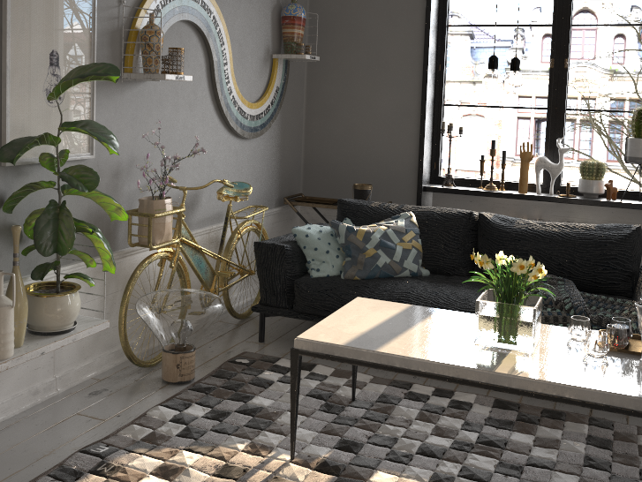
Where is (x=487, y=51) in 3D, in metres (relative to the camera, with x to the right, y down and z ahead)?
(7.61, -8.67, 35.42)

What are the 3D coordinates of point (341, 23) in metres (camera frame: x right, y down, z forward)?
(0.16, -1.65, 5.82)

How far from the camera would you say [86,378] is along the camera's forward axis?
3.88 metres

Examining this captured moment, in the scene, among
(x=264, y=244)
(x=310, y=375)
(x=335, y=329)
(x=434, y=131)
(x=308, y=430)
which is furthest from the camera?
(x=434, y=131)

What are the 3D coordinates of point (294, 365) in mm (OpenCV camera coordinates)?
(-103, 468, 3040)

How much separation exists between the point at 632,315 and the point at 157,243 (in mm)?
2327

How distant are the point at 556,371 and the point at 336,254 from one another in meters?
1.91

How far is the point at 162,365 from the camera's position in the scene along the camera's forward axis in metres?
3.91

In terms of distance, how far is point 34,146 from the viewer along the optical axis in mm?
3335

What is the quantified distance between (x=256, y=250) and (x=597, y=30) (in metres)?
32.8

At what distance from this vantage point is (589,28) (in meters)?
33.6

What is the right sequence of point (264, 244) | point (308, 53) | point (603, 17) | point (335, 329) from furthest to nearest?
1. point (603, 17)
2. point (308, 53)
3. point (264, 244)
4. point (335, 329)

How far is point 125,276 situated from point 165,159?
67 centimetres

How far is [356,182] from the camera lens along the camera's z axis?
5973mm

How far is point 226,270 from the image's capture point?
4701mm

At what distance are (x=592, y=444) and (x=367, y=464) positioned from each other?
39.5 inches

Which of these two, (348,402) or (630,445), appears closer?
(630,445)

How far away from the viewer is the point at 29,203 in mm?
3385

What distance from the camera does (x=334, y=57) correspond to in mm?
5882

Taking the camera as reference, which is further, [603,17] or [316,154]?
[603,17]

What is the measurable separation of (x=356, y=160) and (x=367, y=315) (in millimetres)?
2735

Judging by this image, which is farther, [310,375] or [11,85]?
[310,375]

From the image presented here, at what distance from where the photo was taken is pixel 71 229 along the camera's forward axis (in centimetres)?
314
